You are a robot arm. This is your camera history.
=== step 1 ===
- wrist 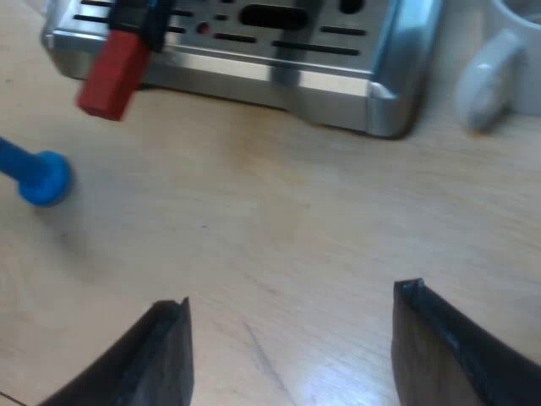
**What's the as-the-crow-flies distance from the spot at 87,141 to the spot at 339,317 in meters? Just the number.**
0.277

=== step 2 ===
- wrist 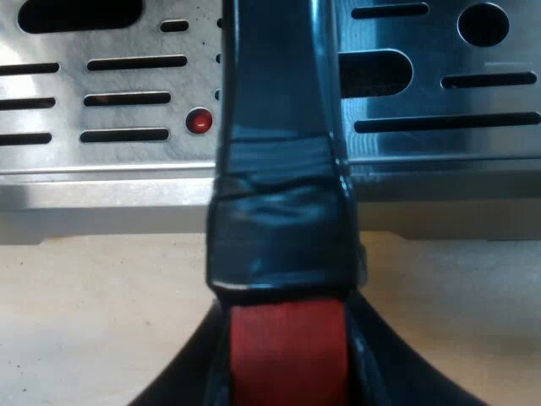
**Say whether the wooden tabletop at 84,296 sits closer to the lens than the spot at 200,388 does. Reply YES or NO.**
NO

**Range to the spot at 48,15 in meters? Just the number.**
0.229

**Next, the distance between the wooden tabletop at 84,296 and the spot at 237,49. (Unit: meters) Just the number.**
0.196

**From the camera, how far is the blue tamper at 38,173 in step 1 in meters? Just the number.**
0.440

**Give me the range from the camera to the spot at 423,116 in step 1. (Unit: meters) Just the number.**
0.388

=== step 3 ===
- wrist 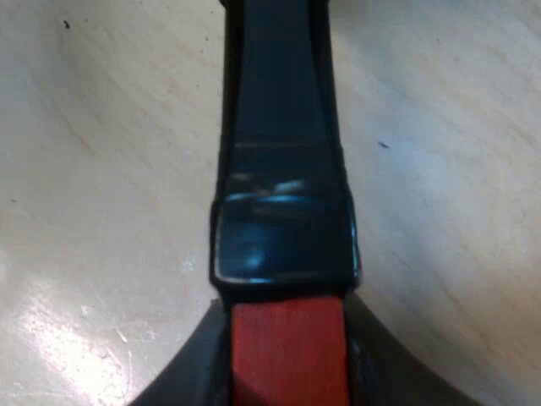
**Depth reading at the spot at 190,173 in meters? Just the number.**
0.183

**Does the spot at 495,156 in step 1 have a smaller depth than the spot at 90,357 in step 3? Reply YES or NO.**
NO

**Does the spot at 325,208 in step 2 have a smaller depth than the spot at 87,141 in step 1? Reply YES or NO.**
YES

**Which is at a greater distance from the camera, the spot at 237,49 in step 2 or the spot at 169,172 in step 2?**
spot at 169,172 in step 2

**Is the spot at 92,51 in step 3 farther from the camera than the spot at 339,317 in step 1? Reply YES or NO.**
NO

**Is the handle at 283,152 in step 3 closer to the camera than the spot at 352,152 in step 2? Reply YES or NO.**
YES

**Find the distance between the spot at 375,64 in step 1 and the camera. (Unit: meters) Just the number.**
0.348

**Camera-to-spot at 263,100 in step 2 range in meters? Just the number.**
0.091

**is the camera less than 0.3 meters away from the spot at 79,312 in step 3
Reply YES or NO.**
YES

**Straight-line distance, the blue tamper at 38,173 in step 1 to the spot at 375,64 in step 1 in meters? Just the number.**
0.291

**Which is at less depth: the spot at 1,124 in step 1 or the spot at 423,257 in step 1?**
spot at 423,257 in step 1

